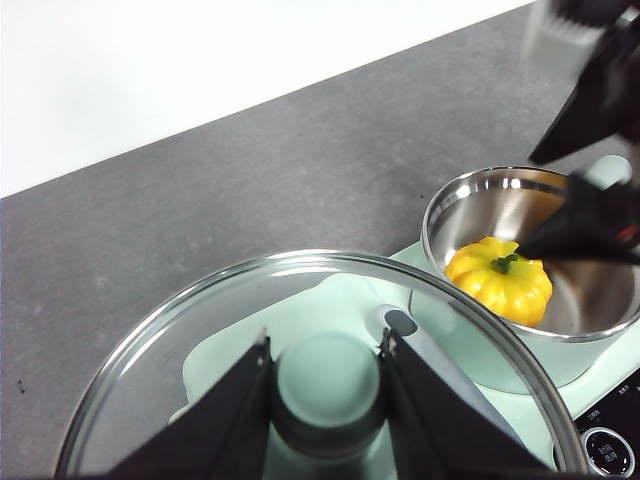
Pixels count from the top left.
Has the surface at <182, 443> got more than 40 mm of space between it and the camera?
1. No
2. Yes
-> 2. Yes
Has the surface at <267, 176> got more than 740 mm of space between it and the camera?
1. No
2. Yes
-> 1. No
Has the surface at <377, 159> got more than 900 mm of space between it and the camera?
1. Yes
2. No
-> 2. No
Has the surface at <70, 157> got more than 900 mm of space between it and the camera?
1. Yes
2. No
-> 2. No
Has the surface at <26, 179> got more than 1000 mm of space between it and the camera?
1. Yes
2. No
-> 2. No
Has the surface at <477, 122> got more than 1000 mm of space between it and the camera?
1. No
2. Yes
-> 1. No
